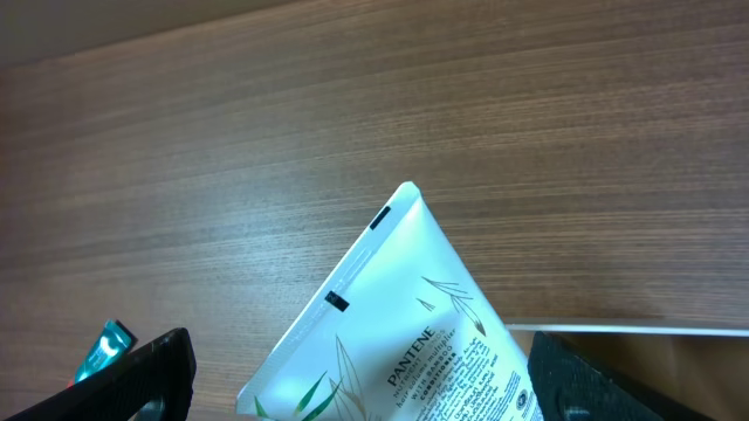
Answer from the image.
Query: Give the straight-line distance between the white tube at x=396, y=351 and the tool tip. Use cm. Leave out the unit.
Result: 2.5
